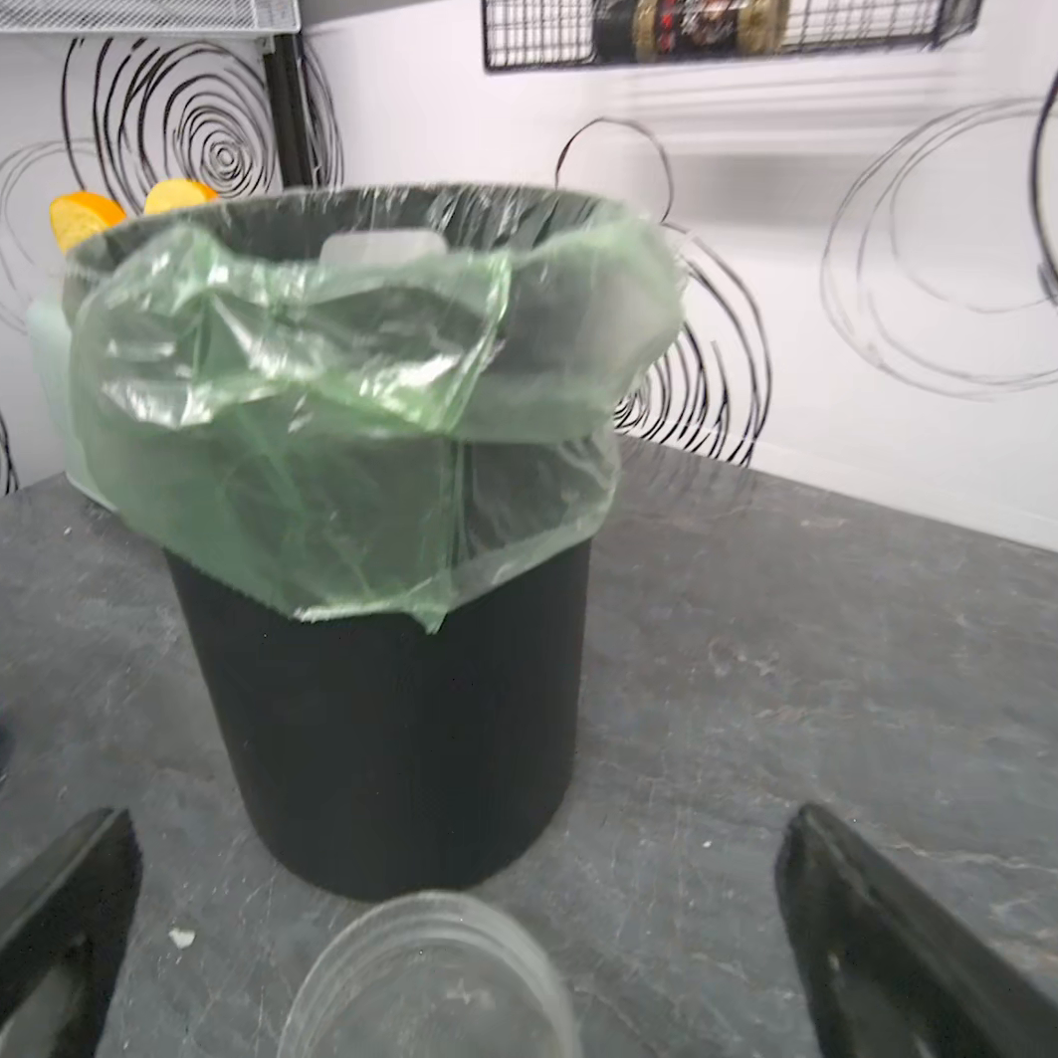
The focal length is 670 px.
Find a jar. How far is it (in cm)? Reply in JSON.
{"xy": [431, 960], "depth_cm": 26.6}
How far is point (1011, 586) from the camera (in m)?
0.437
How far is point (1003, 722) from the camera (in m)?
0.349
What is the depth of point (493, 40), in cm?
45.2
